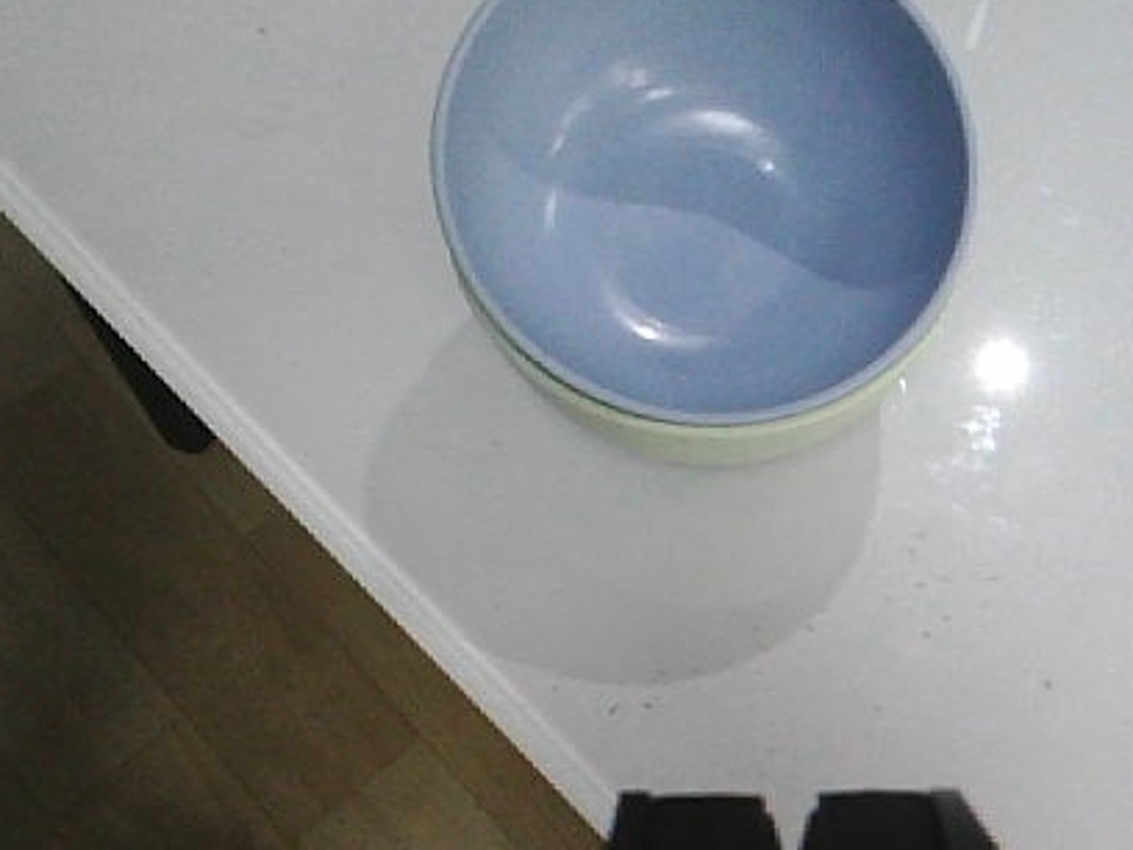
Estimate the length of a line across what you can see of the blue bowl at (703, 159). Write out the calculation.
Physical span: about 13.2 cm
Opposite edges: (450, 60), (945, 273)
Apparent span = sqrt((945 - 450)^2 + (273 - 60)^2) = 539 px
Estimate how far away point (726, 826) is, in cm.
10.8
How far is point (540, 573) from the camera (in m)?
0.37
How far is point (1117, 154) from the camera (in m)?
0.44
